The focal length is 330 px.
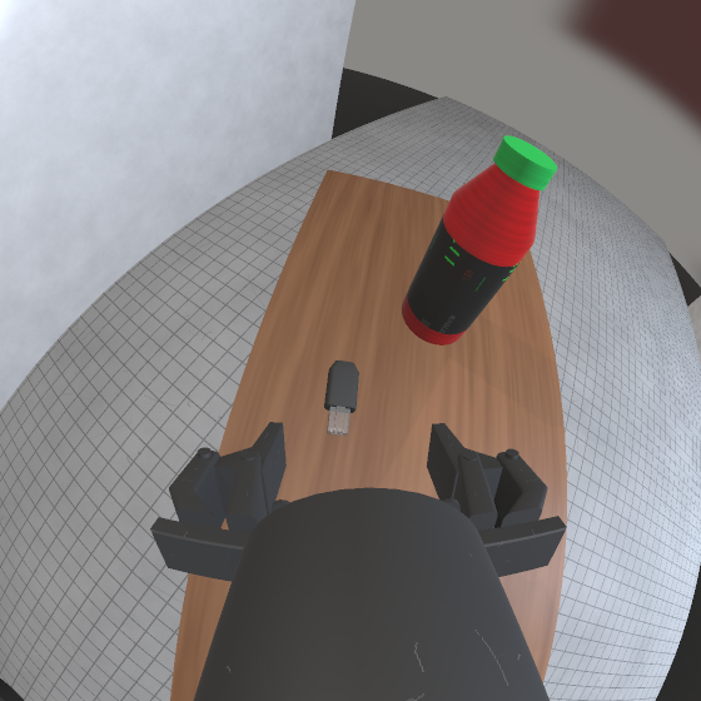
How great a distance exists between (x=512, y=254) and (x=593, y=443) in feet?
0.604

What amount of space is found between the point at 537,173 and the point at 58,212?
58.1 centimetres

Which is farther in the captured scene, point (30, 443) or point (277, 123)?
point (277, 123)

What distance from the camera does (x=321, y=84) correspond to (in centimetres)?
66.0

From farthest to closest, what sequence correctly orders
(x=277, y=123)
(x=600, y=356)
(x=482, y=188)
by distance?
(x=277, y=123), (x=600, y=356), (x=482, y=188)

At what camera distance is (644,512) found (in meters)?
0.184

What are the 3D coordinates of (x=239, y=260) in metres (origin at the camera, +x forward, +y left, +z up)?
(0.239, 0.087, 0.070)

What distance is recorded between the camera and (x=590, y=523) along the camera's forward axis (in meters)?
0.177

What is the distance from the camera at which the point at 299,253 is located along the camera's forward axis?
9.87 inches

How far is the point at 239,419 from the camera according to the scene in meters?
0.180

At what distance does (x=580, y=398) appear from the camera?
230 millimetres

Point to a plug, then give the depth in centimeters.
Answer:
(341,396), 18.6 centimeters

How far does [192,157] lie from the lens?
0.507 meters

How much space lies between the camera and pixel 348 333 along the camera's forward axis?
0.221m

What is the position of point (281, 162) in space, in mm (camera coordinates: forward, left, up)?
(761, 186, 503)

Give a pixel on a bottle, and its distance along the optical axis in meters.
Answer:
(477, 243), 0.149 meters

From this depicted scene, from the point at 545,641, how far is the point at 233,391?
0.273 metres

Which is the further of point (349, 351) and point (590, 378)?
point (590, 378)

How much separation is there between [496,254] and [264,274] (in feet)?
0.536
